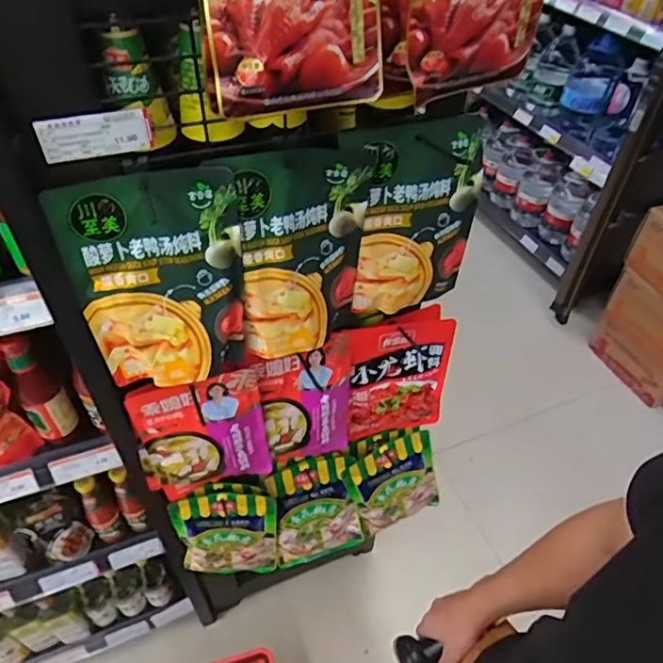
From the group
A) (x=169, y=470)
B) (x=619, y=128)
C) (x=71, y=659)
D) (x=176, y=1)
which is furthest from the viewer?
(x=619, y=128)

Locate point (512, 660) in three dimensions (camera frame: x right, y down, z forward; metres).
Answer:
(0.125, 0.228, 0.370)

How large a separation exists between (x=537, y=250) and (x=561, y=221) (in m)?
0.142

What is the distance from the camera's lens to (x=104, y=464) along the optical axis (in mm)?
784

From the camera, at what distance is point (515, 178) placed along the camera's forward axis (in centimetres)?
226.0

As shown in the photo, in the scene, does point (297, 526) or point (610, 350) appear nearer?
point (297, 526)

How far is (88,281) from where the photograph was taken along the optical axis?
0.564 metres

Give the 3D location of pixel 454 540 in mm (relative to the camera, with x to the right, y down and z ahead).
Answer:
(345, 586, 1500)

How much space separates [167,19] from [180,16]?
0.050 ft

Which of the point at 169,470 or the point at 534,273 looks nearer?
the point at 169,470

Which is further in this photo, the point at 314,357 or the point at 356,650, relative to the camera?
the point at 356,650

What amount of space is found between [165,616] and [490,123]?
210.4 centimetres

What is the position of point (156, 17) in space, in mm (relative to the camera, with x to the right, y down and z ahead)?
(-152, -273, 465)

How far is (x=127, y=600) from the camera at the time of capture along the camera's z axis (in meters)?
1.186

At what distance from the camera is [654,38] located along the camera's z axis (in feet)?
4.861

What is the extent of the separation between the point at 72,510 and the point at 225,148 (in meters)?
0.715

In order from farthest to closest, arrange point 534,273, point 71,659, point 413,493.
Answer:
point 534,273 > point 71,659 > point 413,493

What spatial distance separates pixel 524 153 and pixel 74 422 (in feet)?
6.642

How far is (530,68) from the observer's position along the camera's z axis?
6.490ft

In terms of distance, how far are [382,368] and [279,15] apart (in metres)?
0.545

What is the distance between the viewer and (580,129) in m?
1.871

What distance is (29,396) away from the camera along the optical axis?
27.91 inches

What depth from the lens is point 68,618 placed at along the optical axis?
44.13 inches
